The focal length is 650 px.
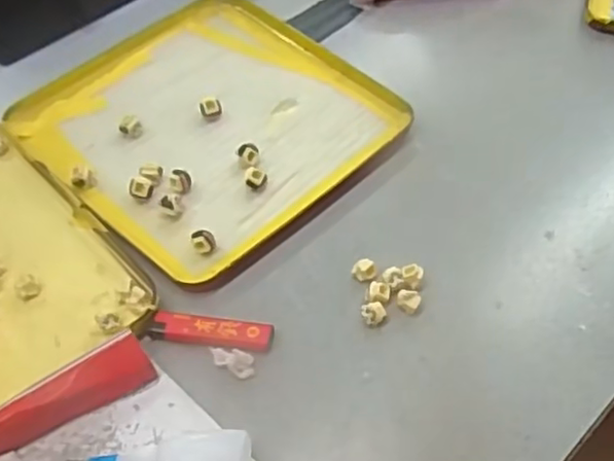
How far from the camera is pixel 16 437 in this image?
1.251ft

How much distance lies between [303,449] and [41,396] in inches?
6.09

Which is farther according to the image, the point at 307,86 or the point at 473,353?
the point at 307,86

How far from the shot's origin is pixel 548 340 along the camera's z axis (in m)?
0.409

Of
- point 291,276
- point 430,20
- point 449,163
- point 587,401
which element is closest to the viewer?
point 587,401

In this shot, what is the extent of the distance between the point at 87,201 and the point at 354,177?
19.6 centimetres

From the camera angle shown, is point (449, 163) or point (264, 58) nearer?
point (449, 163)

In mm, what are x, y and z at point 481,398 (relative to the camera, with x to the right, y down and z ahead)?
(109, 104, 385)

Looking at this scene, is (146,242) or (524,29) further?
(524,29)

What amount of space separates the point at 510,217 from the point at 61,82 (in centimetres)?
38.2

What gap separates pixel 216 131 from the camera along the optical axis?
55.1 cm

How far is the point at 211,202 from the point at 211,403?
0.167m

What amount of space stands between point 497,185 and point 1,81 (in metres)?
0.429

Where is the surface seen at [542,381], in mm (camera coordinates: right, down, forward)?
(149, 95, 389)

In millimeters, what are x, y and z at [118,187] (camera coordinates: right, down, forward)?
(-136, -27, 512)

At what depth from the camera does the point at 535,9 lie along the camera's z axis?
2.090ft

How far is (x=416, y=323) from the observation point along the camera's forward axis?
42.6cm

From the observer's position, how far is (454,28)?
63.2cm

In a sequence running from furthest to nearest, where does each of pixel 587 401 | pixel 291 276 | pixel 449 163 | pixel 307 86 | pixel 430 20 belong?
pixel 430 20 > pixel 307 86 > pixel 449 163 > pixel 291 276 > pixel 587 401

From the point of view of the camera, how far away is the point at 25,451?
382 millimetres

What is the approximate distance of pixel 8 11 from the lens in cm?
59.6

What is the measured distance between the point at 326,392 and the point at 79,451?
0.150 metres

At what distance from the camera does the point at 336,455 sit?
37.3 cm
